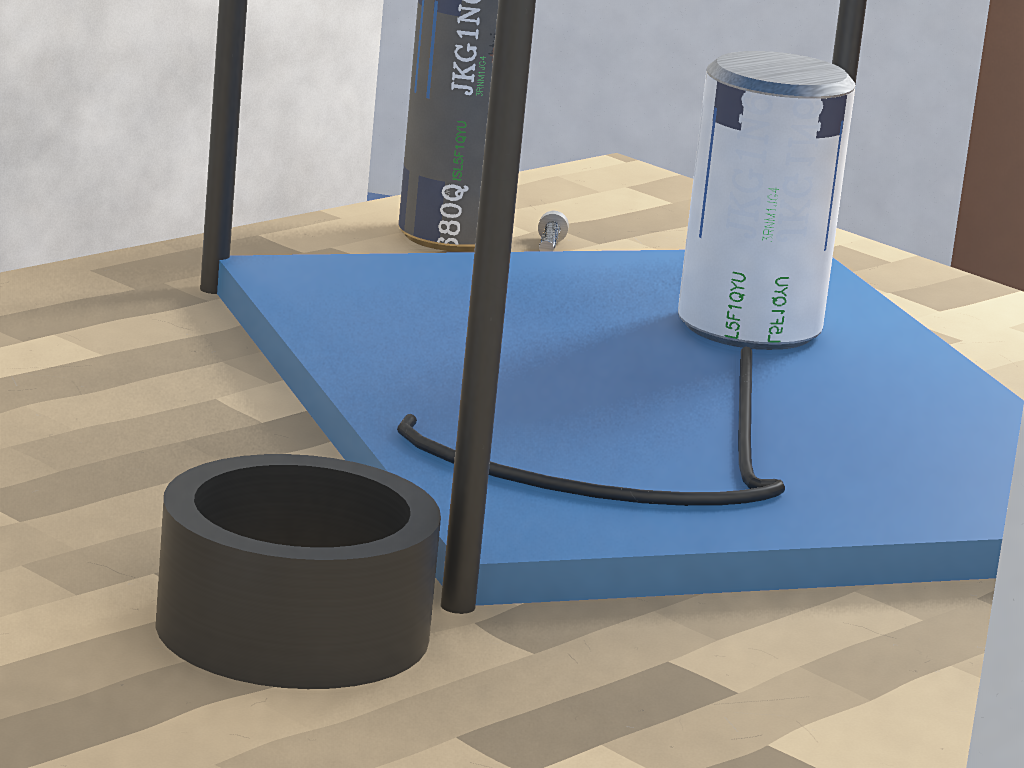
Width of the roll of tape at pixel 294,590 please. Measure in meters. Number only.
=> 0.1
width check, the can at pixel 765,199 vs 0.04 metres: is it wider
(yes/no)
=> Yes
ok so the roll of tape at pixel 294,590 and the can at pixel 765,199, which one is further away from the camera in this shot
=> can
